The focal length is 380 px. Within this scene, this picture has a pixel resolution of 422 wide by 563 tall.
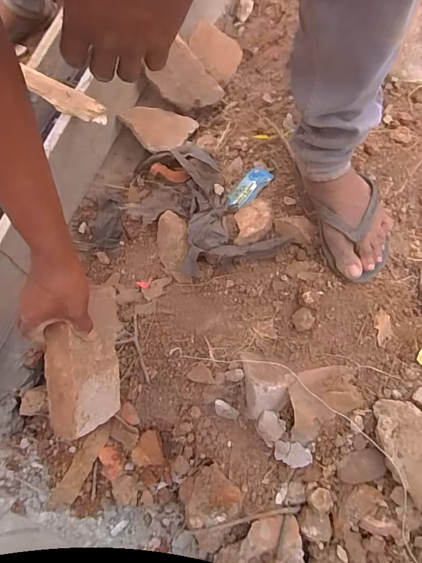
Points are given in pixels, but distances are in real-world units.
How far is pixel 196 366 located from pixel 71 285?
242mm

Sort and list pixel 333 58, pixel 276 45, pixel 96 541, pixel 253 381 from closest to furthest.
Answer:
pixel 333 58 → pixel 253 381 → pixel 96 541 → pixel 276 45

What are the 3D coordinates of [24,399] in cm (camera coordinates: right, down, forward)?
(-32.5, 20.5, 66.5)

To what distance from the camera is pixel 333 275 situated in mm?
571

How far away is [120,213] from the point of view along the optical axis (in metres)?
0.706

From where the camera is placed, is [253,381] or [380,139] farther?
[380,139]

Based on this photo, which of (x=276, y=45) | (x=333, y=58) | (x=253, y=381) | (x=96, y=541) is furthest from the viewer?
(x=276, y=45)

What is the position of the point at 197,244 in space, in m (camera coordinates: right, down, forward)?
(-0.021, -0.061, 0.621)

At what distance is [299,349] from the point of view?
544 mm

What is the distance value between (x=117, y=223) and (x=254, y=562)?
0.561 metres

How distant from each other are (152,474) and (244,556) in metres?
0.175

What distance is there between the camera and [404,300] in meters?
0.582

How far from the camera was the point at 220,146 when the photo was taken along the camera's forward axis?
2.397ft

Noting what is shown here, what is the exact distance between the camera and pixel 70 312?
16.67 inches

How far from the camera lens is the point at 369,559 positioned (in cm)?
52.0

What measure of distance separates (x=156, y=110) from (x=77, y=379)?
557mm

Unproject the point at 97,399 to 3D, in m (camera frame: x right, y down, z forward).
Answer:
(-0.154, 0.160, 0.520)

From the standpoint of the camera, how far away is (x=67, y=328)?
45.6 cm

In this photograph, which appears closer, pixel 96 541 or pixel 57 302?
pixel 57 302

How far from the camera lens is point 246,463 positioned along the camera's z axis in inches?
21.36

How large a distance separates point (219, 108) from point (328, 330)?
54.5 cm

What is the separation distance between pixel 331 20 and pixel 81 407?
1.705ft
